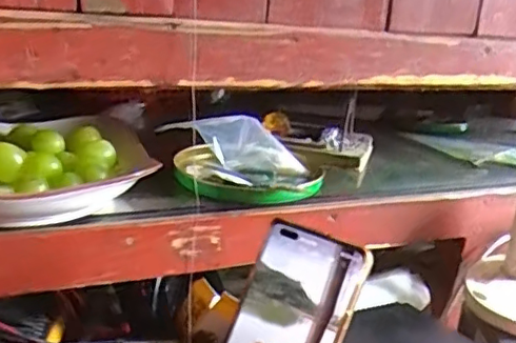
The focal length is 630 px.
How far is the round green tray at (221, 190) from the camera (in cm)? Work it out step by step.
Endpoints: (173, 160), (319, 191)
Physical size ≈ 12.9 cm
Size in pixels = sqrt((319 - 173)^2 + (191 - 160)^2) = 149 px
Depth = focal length * physical size / size in pixels = 630 * 12.9 / 149 = 54.5 cm
